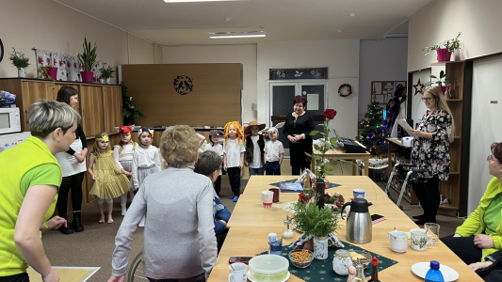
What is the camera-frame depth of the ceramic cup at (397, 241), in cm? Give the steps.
Edges: (398, 230), (398, 252)
True size across the view ≈ 11.3 cm
Apparent size = 252 - 230 = 22 px
Focal length ≈ 380 px
Distance = focal length · true size / apparent size = 380 · 11.3 / 22 = 195.2 cm
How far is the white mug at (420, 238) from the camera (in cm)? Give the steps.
Edges: (420, 228), (420, 250)
True size across the view ≈ 11.5 cm
Apparent size = 250 - 228 = 22 px
Distance = focal length · true size / apparent size = 380 · 11.5 / 22 = 198.6 cm
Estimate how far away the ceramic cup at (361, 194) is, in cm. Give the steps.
Edges: (353, 193), (368, 194)
True size across the view ≈ 11.8 cm
Apparent size = √((368 - 353)² + (194 - 193)²) = 15 px
Distance = focal length · true size / apparent size = 380 · 11.8 / 15 = 298.9 cm
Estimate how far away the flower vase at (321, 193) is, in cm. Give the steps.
Edges: (320, 179), (320, 208)
True size across the view ≈ 19.9 cm
Apparent size = 208 - 179 = 29 px
Distance = focal length · true size / apparent size = 380 · 19.9 / 29 = 260.8 cm
